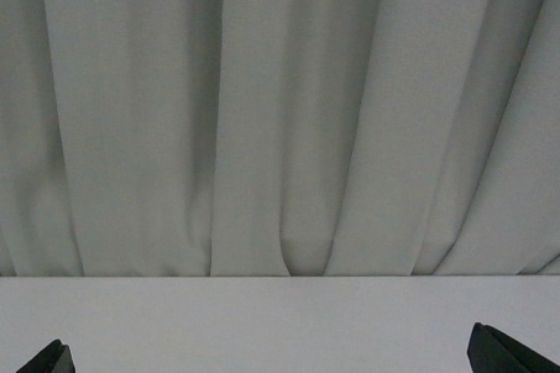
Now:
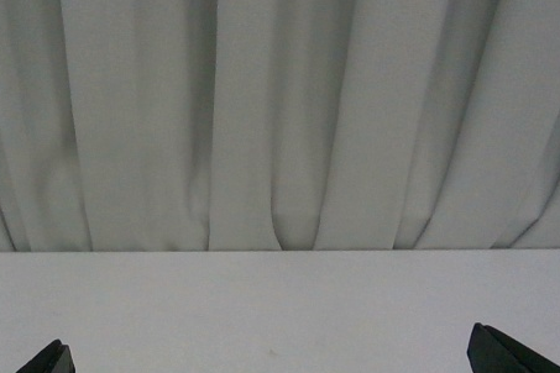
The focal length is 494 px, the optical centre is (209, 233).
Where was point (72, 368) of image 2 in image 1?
on the gripper
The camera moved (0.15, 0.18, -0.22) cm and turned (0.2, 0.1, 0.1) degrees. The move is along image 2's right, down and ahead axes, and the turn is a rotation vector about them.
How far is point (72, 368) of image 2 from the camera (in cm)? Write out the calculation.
Same point in image 1: it moves with the camera, so can't triangulate
Depth ≈ 10.4 cm
